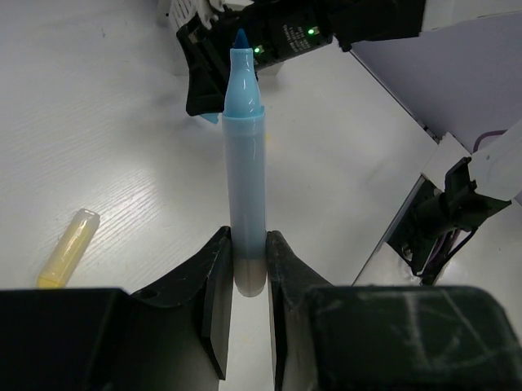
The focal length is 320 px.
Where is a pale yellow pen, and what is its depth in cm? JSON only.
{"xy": [57, 272], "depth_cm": 29.8}
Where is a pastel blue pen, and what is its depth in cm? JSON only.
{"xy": [243, 114], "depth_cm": 10.7}
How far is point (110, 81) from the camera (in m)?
0.42
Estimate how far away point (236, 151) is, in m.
0.11
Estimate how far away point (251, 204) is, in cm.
12.5
